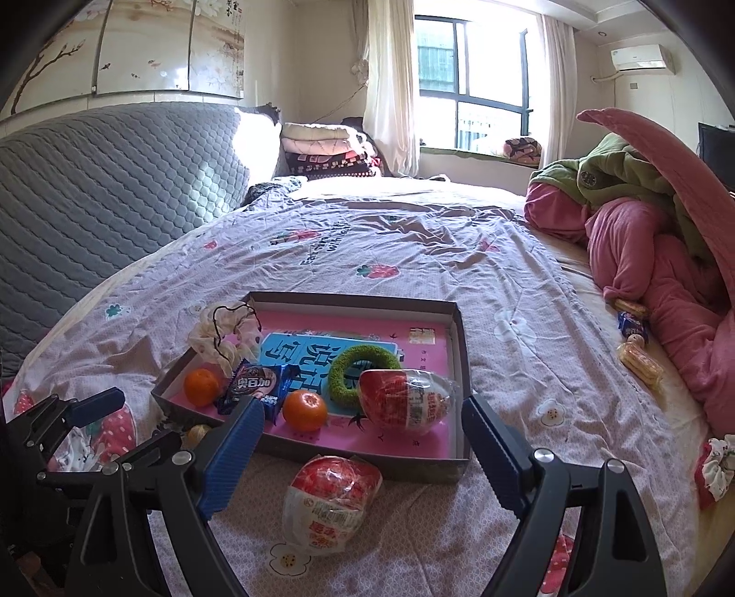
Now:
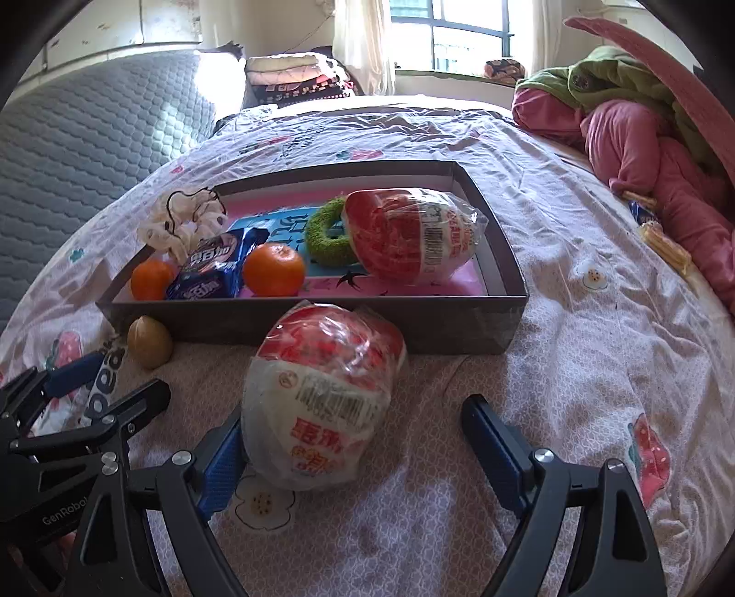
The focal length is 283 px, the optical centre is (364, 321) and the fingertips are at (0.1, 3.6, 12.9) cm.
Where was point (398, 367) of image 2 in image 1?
[374, 493]
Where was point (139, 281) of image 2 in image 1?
[193, 387]
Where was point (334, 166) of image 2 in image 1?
[353, 296]
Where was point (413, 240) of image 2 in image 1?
[401, 413]
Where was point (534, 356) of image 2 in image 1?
[473, 491]
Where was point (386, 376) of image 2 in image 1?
[362, 500]
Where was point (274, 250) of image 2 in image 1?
[305, 398]
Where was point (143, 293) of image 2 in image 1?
[196, 399]
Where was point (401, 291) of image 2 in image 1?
[392, 437]
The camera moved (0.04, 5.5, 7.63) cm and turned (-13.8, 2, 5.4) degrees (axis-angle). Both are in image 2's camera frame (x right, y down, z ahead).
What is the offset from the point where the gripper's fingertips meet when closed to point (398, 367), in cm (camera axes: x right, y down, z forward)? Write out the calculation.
Same point in image 1: (374, 493)
Lens distortion: too large to triangulate
Depth ≈ 11.1 cm
Right of the camera = (x - centre x) · depth / focal length = (398 - 364) · 11.1 / 283 = 1.3 cm
Down from the camera = (y - centre y) · depth / focal length = (367 - 321) · 11.1 / 283 = 1.8 cm
From the fingertips = (right, down, depth) - fingertips = (1.3, 1.8, 11.1) - (0.1, 3.6, 12.9) = (1.2, -1.8, -1.8) cm
Between the fingers? no
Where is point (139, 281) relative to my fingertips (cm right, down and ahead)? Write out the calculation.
Same point in image 1: (193, 387)
Lens distortion: too large to triangulate
Depth ≈ 16.6 cm
Right of the camera ≈ -17.4 cm
Down from the camera ≈ -3.1 cm
From the fingertips = (right, down, depth) - fingertips = (-17.4, -3.1, 16.6) - (0.1, 3.6, 12.9) = (-17.5, -6.7, 3.7) cm
Between the fingers? no
